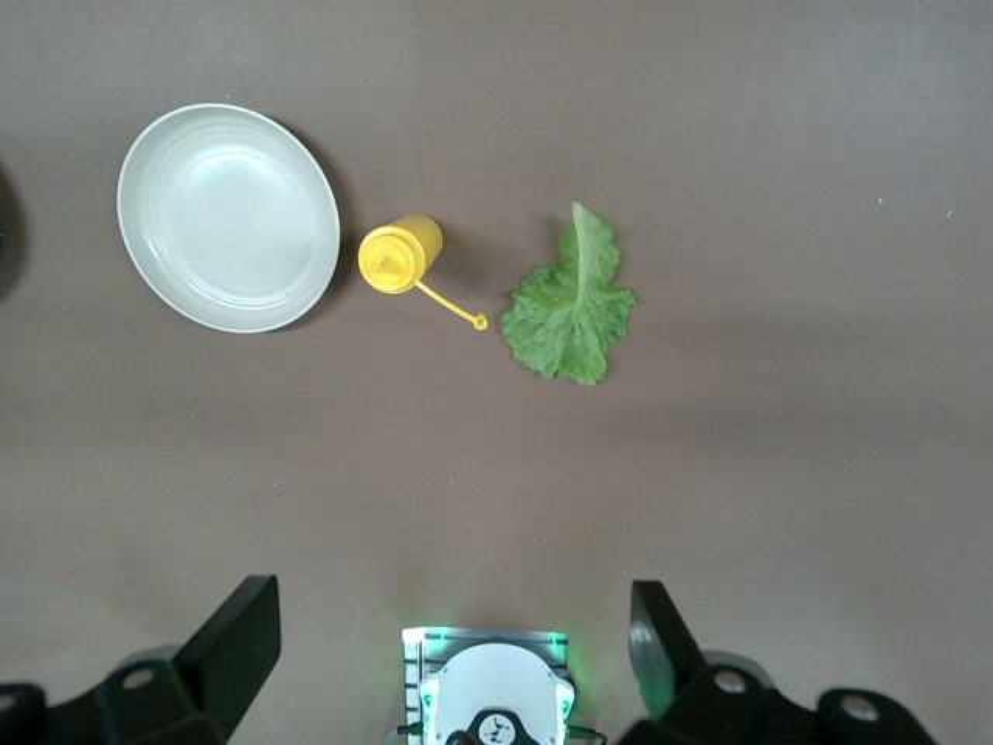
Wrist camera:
Panning a tight window horizontally from the green lettuce leaf toward the yellow squeeze bottle seen at (401, 249): is that a pan to the left or right? left
If the robot's rightward approach in the camera view was meant to end in line with the yellow squeeze bottle seen at (401, 249), which error did it make, stopped short or overshot? overshot
On which side of the green lettuce leaf, right or left as the camera sees it, should a brace go so it doesn't tip when the gripper pushes it sideways? right
